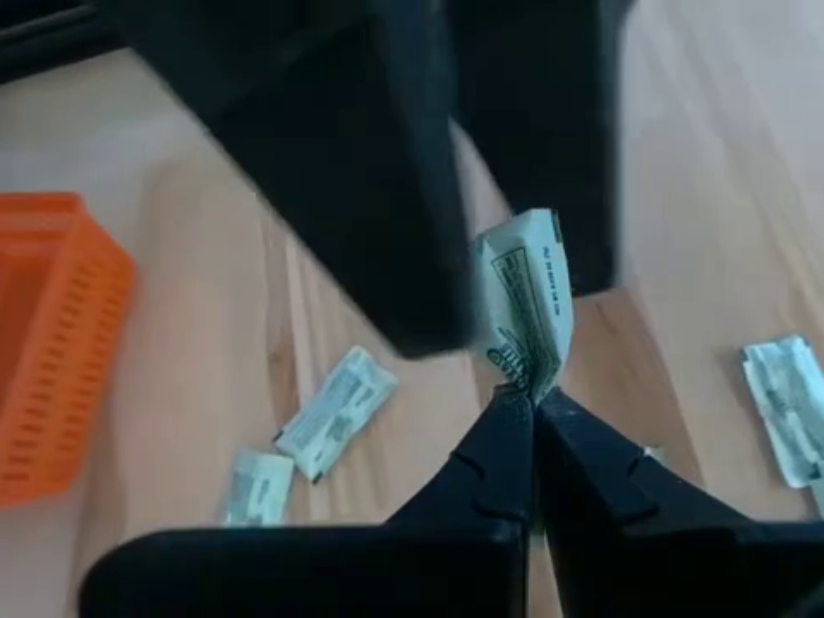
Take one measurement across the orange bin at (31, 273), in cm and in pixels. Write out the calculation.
True size ≈ 14.7 cm
Opposite edges: (30, 194), (30, 500)
Apparent size = 500 − 194 = 306 px
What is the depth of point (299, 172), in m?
0.061
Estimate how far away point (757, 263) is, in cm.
26.3
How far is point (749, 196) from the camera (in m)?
0.275
